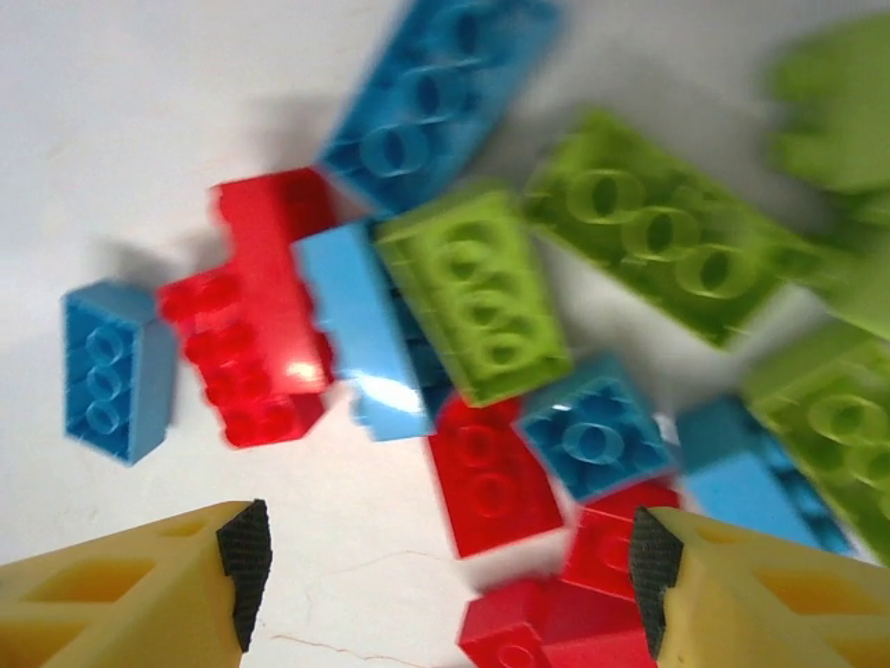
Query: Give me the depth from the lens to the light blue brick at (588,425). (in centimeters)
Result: 15.4
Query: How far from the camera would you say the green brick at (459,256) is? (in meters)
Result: 0.141
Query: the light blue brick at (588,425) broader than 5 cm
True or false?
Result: False.
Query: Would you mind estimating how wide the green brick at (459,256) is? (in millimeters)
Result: 34
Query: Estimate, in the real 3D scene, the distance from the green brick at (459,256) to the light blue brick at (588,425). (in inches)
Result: 2.4
